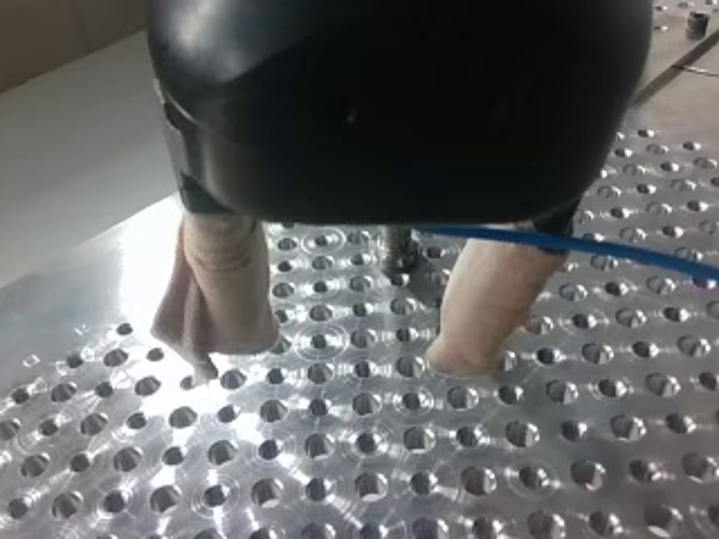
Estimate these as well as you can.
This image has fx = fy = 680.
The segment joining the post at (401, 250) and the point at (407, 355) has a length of 47 millimeters.
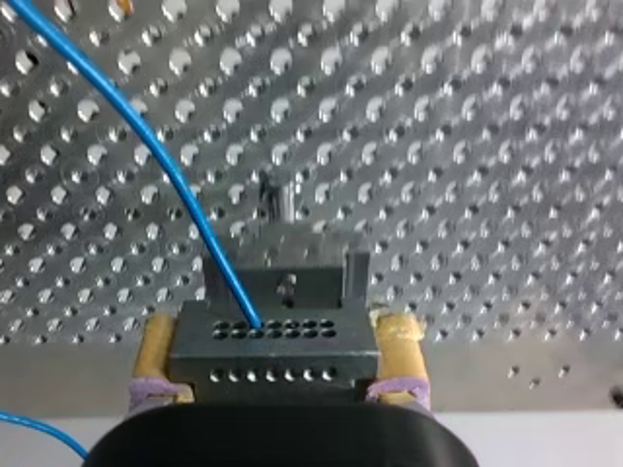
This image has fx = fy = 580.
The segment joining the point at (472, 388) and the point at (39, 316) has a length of 251 millimeters.
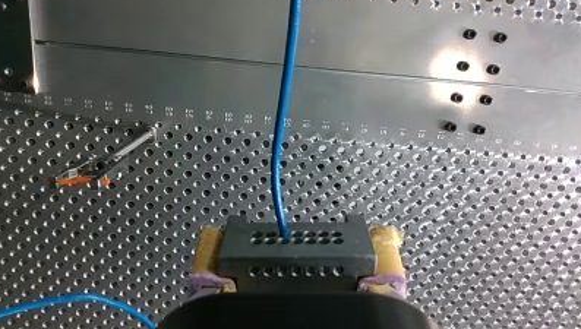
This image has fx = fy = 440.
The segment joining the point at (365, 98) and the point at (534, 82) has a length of 169 millimeters.
